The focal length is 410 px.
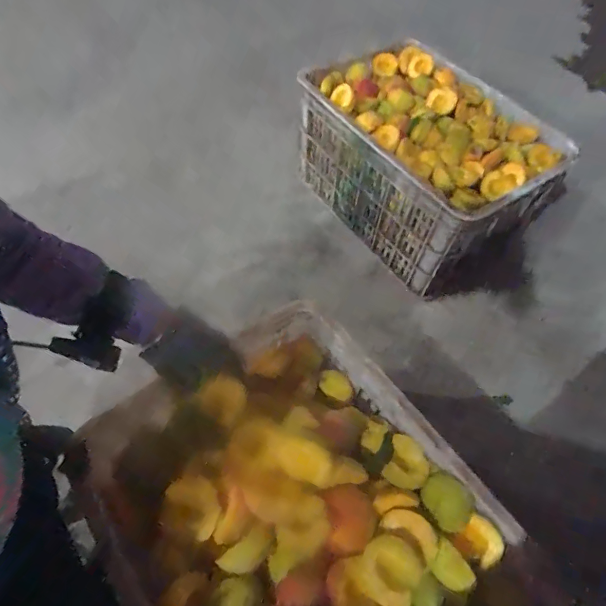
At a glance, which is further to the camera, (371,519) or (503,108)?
(503,108)

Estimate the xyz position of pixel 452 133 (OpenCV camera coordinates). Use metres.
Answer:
(0.305, -0.348, 0.830)

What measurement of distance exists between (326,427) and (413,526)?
14.6cm

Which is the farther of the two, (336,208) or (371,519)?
(336,208)

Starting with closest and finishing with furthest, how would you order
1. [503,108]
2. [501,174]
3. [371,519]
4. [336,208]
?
1. [371,519]
2. [501,174]
3. [503,108]
4. [336,208]

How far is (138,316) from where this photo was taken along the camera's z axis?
0.457m

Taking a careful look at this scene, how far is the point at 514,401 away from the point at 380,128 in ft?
1.957

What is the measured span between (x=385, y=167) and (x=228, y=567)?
0.676 metres

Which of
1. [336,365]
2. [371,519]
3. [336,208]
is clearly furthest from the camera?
[336,208]

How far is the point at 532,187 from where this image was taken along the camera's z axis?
70.5 centimetres

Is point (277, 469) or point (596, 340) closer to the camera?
point (277, 469)

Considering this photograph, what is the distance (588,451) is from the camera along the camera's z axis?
724mm

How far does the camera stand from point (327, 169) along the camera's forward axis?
0.951 meters

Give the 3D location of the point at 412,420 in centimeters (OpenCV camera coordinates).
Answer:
(13.3, 14.3, 49.3)

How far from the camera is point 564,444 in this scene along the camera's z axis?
74.2 cm

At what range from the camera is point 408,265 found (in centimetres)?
90.4

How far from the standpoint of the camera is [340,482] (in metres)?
0.456

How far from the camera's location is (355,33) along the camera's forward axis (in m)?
1.046

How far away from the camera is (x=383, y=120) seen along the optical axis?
0.836 meters

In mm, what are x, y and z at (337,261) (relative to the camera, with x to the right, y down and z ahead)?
(85, -102, 991)

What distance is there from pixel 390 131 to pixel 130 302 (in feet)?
1.961

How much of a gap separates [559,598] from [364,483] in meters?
0.265

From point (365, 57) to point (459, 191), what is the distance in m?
0.420
